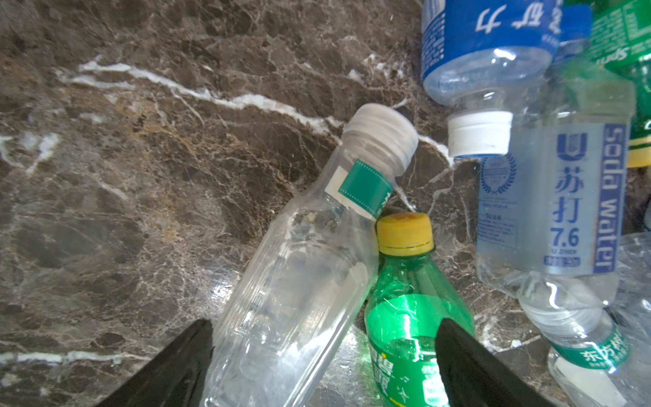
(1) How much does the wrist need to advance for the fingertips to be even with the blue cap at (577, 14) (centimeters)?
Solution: Approximately 9.4 cm
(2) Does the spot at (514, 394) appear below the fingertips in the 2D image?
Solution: Yes
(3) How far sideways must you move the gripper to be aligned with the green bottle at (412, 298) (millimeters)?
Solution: 53 mm to the right
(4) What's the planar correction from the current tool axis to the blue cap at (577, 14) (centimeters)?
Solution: 14.4 cm to the right, 11.9 cm up
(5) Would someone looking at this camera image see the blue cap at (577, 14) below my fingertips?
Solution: No
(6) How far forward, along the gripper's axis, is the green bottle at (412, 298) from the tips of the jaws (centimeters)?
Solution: Approximately 3.3 cm
